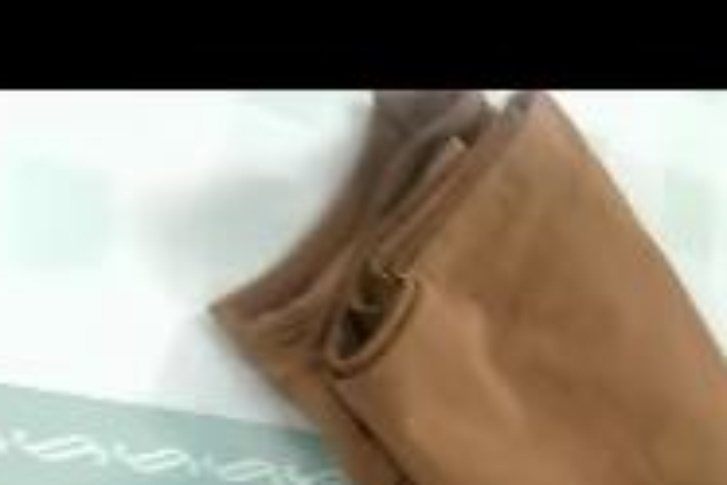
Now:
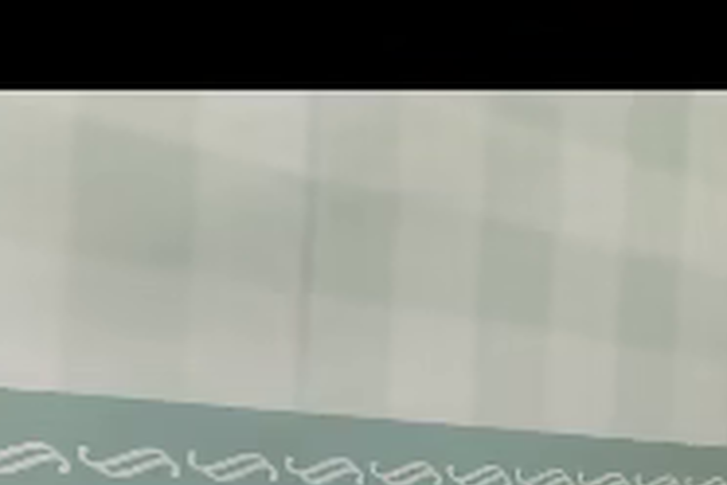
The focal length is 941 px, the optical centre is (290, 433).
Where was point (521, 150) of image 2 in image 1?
hidden
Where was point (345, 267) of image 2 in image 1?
hidden
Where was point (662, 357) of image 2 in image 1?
hidden
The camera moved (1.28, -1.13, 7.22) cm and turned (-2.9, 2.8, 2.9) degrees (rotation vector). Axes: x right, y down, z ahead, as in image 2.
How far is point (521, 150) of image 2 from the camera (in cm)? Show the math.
Same point in image 1: hidden, so can't triangulate
Depth by eye ≈ 35.9 cm
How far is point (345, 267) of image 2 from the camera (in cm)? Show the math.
Same point in image 1: hidden, so can't triangulate
Depth by eye ≈ 31.8 cm
